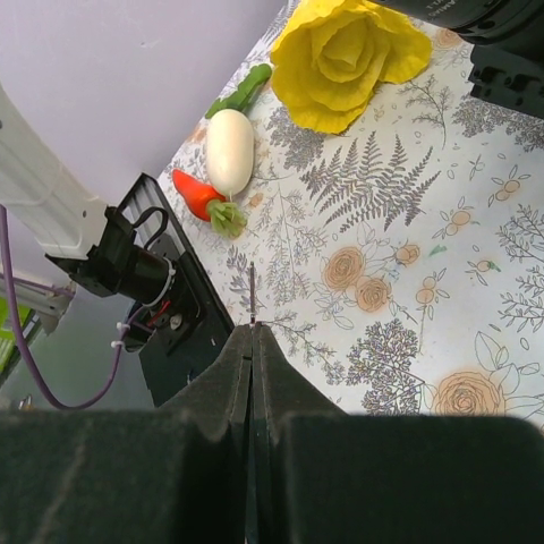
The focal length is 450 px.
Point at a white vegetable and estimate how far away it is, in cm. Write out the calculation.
Location: (230, 138)
Opposite edges: (206, 153), (253, 153)
Size in pixels = 253 − 206 = 47 px
Real size ≈ 5.5 cm
Distance from the camera = focal length × real size / size in pixels = 450 × 5.5 / 47 = 52.7 cm
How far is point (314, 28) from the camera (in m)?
0.39
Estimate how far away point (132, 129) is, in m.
0.74
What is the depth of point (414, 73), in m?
0.40
